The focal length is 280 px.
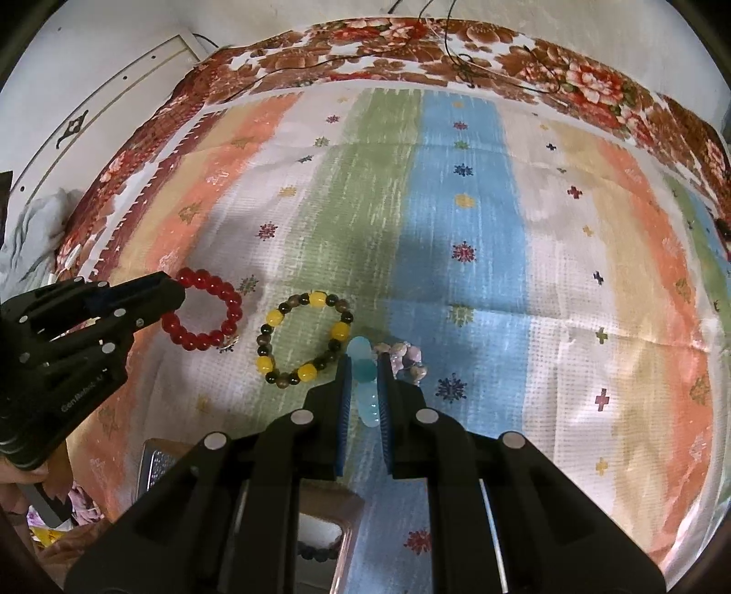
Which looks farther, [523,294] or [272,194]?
[272,194]

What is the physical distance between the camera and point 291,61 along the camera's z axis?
20.32 inches

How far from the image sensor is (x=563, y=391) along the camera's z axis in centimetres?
17.2

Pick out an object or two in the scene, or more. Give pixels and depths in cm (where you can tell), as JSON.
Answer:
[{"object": "mirror", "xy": [319, 538]}, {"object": "silvery box", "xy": [157, 465], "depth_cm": 10.5}, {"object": "pale pink bead bracelet", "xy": [408, 360]}, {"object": "striped cloth", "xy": [502, 228], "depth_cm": 24.0}, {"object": "light blue bead bracelet", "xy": [365, 389]}, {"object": "red ring", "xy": [214, 336]}]

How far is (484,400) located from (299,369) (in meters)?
0.139

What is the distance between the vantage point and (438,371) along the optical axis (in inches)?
7.69

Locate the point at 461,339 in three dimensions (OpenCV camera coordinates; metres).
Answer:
(0.073, 0.033, 0.203)

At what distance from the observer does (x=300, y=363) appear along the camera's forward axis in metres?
0.211

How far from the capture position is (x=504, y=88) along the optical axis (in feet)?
1.284

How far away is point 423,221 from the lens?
255 mm

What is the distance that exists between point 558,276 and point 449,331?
0.120 m

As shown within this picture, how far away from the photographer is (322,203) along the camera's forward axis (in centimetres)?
28.0

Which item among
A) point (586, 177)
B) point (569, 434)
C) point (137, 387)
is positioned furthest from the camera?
point (586, 177)

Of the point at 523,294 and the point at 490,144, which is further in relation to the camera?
the point at 490,144

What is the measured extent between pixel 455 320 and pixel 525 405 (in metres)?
0.088

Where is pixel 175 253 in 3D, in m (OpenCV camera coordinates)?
(-0.228, -0.050, 0.278)

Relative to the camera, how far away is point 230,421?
0.191 meters

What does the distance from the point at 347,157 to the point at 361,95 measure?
193mm
